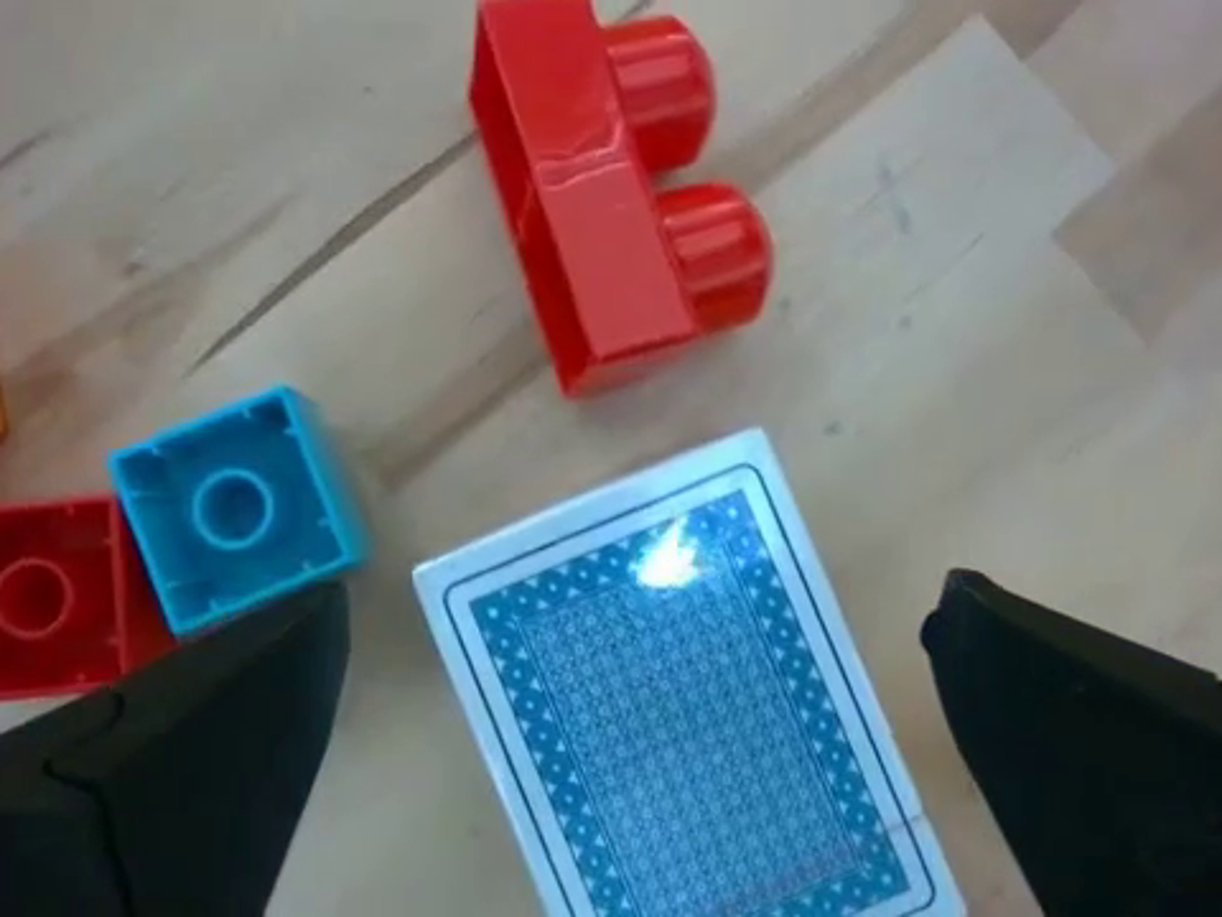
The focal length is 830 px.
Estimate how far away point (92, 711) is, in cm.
6.9
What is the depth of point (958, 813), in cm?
15.7
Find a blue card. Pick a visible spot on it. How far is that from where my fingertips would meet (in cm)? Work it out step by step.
Where the fingertips would meet: pixel (638, 610), depth ≈ 11.0 cm
Blue card: pixel (681, 686), depth ≈ 13.9 cm
Ahead = object depth - fingertip depth = 13.9 - 11.0 = 2.9 cm
Right of the fingertips ≈ 1.0 cm
Down from the fingertips ≈ 1.8 cm
Distance = √(ahead² + right² + down²) = √(2.9² + 1.0² + 1.8²) = 3.6 cm
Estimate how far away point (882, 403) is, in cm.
16.2
